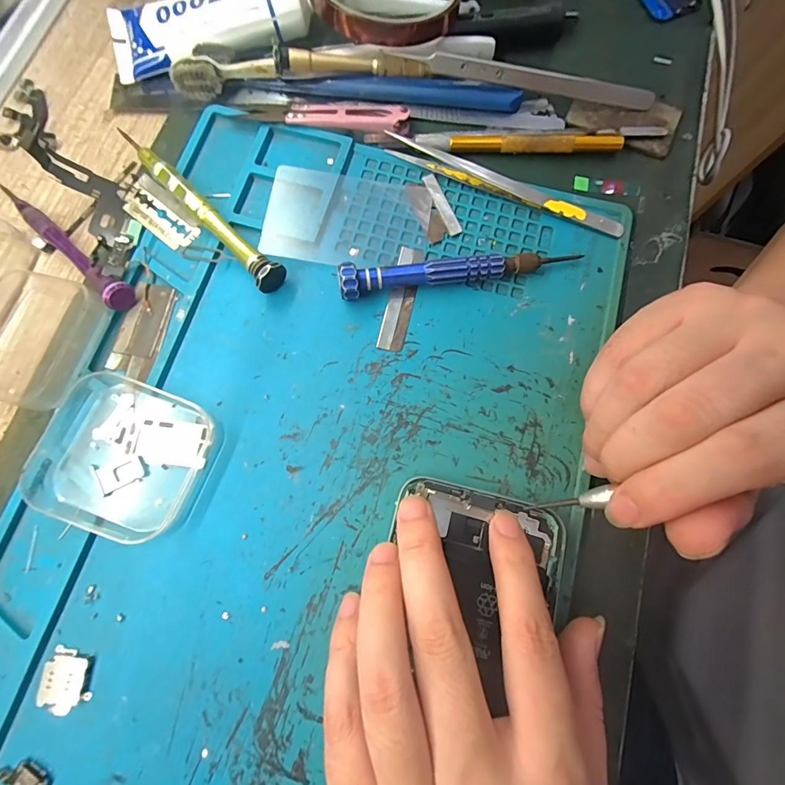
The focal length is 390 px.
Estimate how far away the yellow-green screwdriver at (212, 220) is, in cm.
20.5
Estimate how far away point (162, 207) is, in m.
0.206
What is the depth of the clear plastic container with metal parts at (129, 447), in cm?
17.6
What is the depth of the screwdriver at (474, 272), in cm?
19.8
